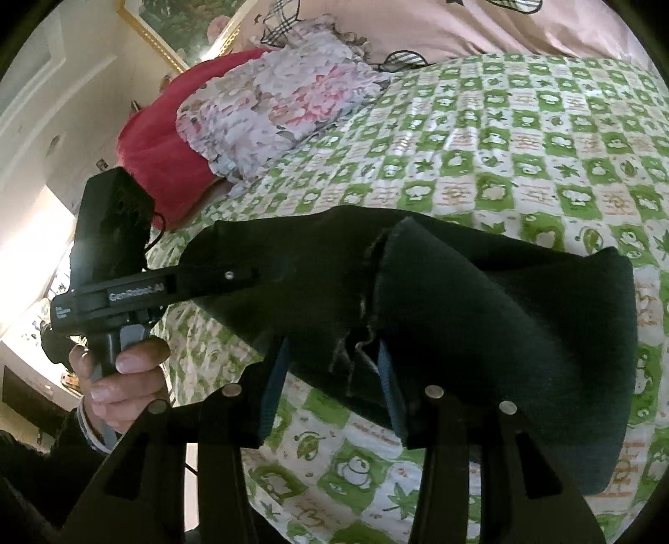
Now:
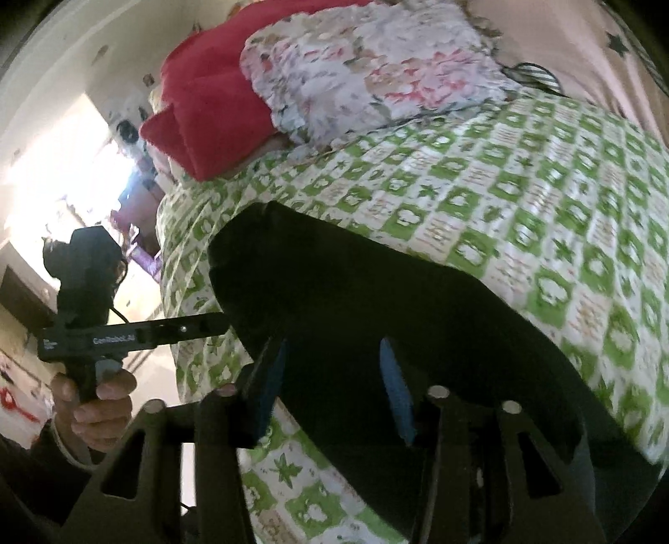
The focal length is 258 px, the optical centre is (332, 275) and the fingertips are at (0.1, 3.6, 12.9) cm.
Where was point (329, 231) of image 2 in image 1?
[257, 224]
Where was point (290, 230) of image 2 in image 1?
[231, 235]
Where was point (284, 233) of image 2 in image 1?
[227, 236]
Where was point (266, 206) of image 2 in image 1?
[213, 225]
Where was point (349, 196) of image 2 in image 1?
[273, 203]
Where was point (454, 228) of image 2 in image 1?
[340, 190]
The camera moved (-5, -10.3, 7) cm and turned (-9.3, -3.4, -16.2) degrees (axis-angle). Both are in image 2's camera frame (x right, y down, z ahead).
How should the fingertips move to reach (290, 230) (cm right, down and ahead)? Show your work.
Match in image 1: (231, 235)
Lens distortion: too large to triangulate
Depth by eye ≈ 25.9 cm
Right of the camera = (x - centre x) * depth / focal length = (290 - 332) * 25.9 / 258 = -4.2 cm
Down from the camera = (y - centre y) * depth / focal length = (230 - 275) * 25.9 / 258 = -4.5 cm
From the fingertips = (right, down, depth) - fingertips = (-4.2, -4.5, 25.9) - (0.1, 3.6, 12.9) = (-4.3, -8.1, 13.0) cm
If I closed now, would that point be between the fingertips? no
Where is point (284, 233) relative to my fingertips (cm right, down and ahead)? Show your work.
Match in image 1: (227, 236)
Lens distortion: too large to triangulate
Depth by eye ≈ 25.9 cm
Right of the camera ≈ -4.9 cm
Down from the camera ≈ -4.4 cm
From the fingertips = (right, down, depth) - fingertips = (-4.9, -4.4, 25.9) - (0.1, 3.6, 12.9) = (-5.0, -8.0, 13.0) cm
If I closed now, would that point be between the fingertips? no
